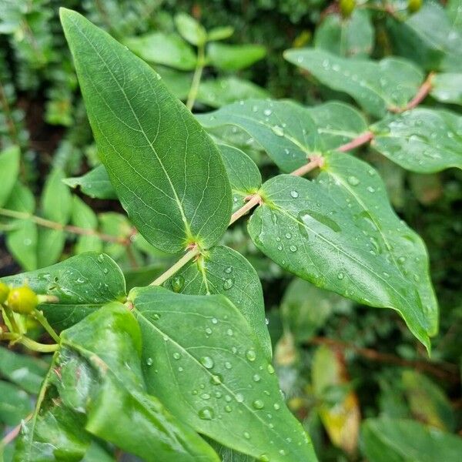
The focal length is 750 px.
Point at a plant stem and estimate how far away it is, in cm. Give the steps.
Position in the image: (196, 76)
Endpoints: (189, 110), (203, 44)
Size in pixels = sqrt((203 - 189)^2 + (110 - 44)^2) = 67 px
True size: about 3.1 cm
Depth = focal length * true size / size in pixels = 750 * 3.1 / 67 = 34.7 cm
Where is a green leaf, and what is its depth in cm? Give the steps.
Position in the image: (148, 143)
Endpoints: (63, 9), (209, 245)
Size in pixels = sqrt((209 - 63)^2 + (245 - 9)^2) = 278 px
True size: about 7.6 cm
Depth = focal length * true size / size in pixels = 750 * 7.6 / 278 = 20.5 cm
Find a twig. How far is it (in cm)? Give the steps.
Position in the image: (390, 359)
Endpoints: (310, 339), (458, 377)
Size in pixels = sqrt((458 - 310)^2 + (377 - 339)^2) = 153 px
True size: about 8.2 cm
Depth = focal length * true size / size in pixels = 750 * 8.2 / 153 = 40.2 cm
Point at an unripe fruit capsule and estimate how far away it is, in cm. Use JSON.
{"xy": [22, 299], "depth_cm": 18.6}
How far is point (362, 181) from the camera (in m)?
0.243
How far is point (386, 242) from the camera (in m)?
0.229
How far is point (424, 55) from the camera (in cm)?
32.9
